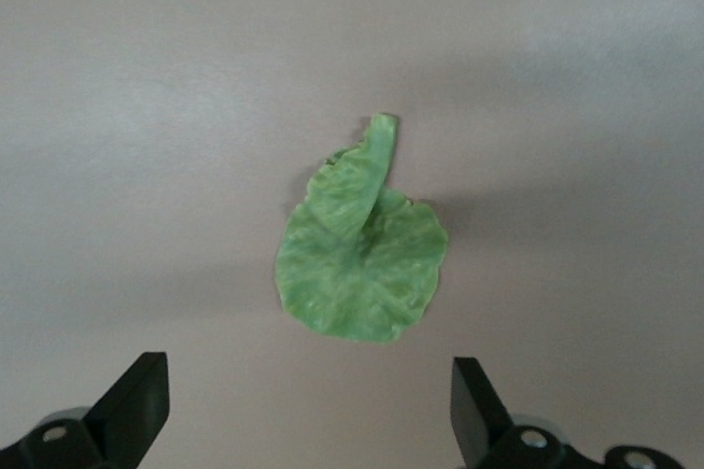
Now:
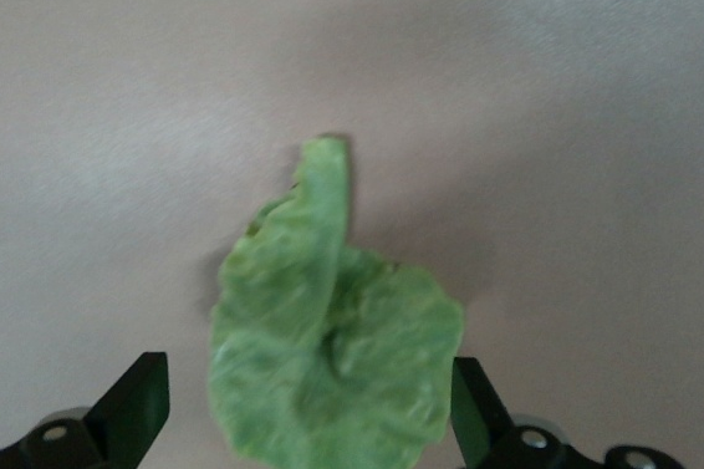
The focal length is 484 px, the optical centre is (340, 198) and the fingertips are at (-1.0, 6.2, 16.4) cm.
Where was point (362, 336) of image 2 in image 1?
[382, 243]
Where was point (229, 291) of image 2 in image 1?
[310, 196]
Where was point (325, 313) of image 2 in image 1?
[363, 225]
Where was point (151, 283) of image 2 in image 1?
[256, 186]
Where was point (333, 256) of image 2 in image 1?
[376, 188]
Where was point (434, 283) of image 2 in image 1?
[434, 215]
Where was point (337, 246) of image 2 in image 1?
[380, 183]
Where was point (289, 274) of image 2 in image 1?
[348, 192]
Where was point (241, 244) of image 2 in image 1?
[324, 168]
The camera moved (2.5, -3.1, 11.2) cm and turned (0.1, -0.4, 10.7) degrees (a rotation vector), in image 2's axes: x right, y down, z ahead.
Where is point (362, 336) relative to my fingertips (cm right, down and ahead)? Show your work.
Same point in image 1: (382, 243)
Lens distortion: small
With the camera's turn undone = (382, 243) rotated by (-0.1, 0.4, -10.7) degrees = (393, 235)
Parallax in y = 235 − 336 = -101 px
Pixels from centre = 235 − 198 = 37 px
Depth = (focal length × move down − pixels from centre × move ahead) / parallax = (484 × (-3.1) − 37 × 11.2) / (-101) = (-1500.4 − 414.4) / (-101) = -1914.8 / (-101) = 19.0 cm
Right of the camera = (x − centre x) × depth / focal length = (362 − 340) × 19.0 / 484 = 0.9 cm
Down from the camera = (y − centre y) × depth / focal length = (336 − 198) × 19.0 / 484 = 5.4 cm
From the fingertips = (right, down, depth) − fingertips = (0.9, 5.4, 19.0) − (-1.0, 6.2, 16.4) = (1.9, -0.8, 2.6) cm
Would the fingertips close on that exact spot? no
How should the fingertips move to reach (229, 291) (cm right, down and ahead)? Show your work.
Same point in image 1: (310, 196)
Lens distortion: small
With the camera's turn undone = (310, 196) rotated by (-0.1, 0.4, -10.7) degrees = (314, 202)
Parallax in y = 202 − 291 = -89 px
Pixels from centre = 202 − 198 = 4 px
Depth = (focal length × move down − pixels from centre × move ahead) / parallax = (484 × (-3.1) − 4 × 11.2) / (-89) = (-1500.4 − 44.8) / (-89) = -1545.2 / (-89) = 17.4 cm
Right of the camera = (x − centre x) × depth / focal length = (229 − 340) × 17.4 / 484 = -4.0 cm
Down from the camera = (y − centre y) × depth / focal length = (291 − 198) × 17.4 / 484 = 3.3 cm
From the fingertips = (right, down, depth) − fingertips = (-4.0, 3.3, 17.4) − (-1.0, 6.2, 16.4) = (-3.0, -2.9, 1.0) cm
Would the fingertips close on that exact spot? no
